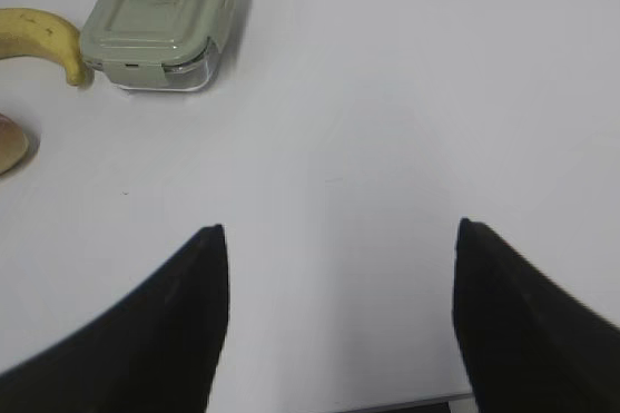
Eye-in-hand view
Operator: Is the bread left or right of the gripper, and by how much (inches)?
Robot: 9.1in to the left.
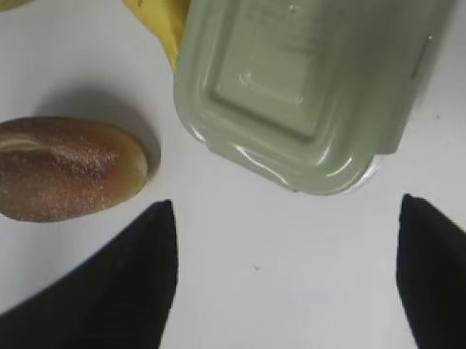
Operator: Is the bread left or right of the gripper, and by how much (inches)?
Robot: 5.0in to the left.
